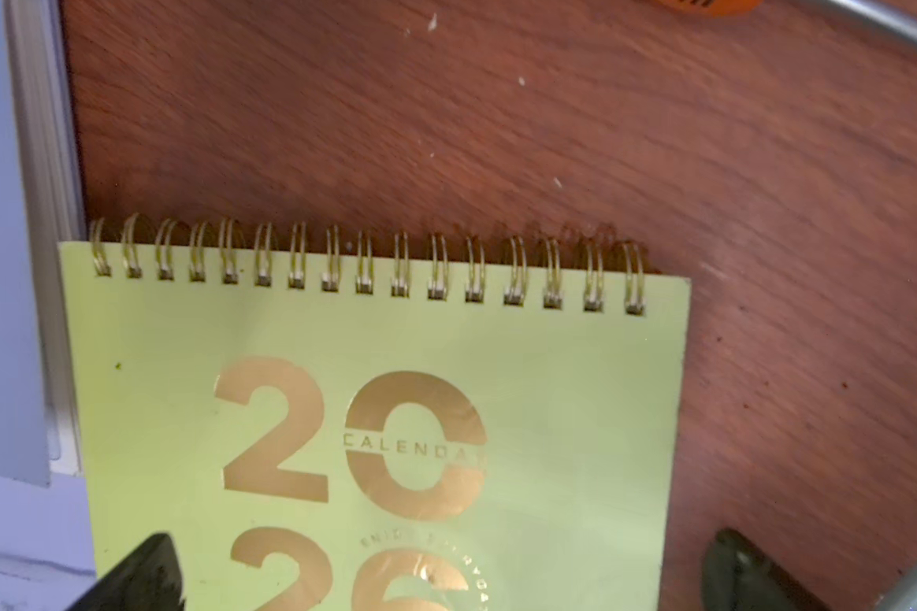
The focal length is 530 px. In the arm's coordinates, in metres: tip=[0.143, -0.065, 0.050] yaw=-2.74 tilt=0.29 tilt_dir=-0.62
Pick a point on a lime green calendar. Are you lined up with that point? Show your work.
Lime green calendar: pixel (390, 433)
Where the gripper would land: (471, 471)
Offset right in the image ≈ -0.019 m
Offset up in the image ≈ 0.007 m
Image right, in the arm's axes = (cos(yaw), sin(yaw)) = (cos(-2.74), sin(-2.74)) = (-0.920, -0.391)
Image up, in the arm's axes = (-sin(yaw), cos(yaw)) = (0.391, -0.920)
Move = offset right · image right + offset up · image up = -0.019 · (-0.920, -0.391) + 0.007 · (0.391, -0.920) = (0.020, 0.001) m
Target = tip + move = (0.143, -0.065) + (0.020, 0.001) = (0.163, -0.064) m
Length of the move = √(0.020² + 0.001²) = 0.02002 m
Lined up (within 0.02 m)? 0.02002 ≥ 0.02, so no
